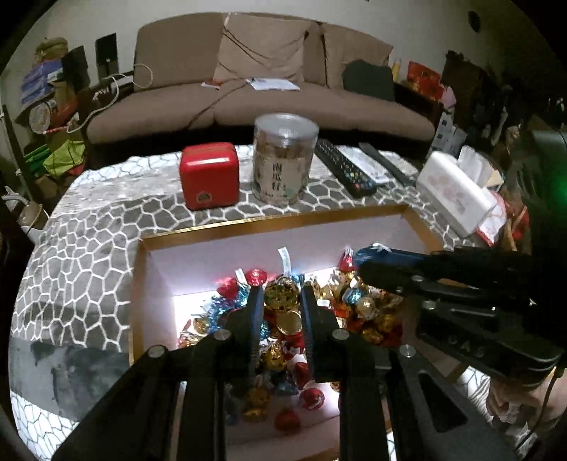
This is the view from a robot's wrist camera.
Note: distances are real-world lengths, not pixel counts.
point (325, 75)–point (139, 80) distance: 1096 millimeters
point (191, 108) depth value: 659 millimeters
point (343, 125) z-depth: 812 millimeters
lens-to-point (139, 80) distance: 791 millimeters
